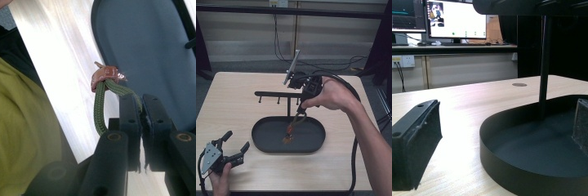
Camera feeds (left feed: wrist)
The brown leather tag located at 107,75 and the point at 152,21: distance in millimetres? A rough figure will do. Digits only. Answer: 207
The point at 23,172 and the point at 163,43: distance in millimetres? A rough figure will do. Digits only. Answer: 408
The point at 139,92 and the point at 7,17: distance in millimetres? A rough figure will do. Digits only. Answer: 910
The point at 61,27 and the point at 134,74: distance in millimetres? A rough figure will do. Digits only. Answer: 156
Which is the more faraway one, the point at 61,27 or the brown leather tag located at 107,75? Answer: point at 61,27
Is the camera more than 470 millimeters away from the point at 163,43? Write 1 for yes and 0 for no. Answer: 0
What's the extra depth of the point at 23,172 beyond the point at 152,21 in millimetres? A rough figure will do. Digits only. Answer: 130
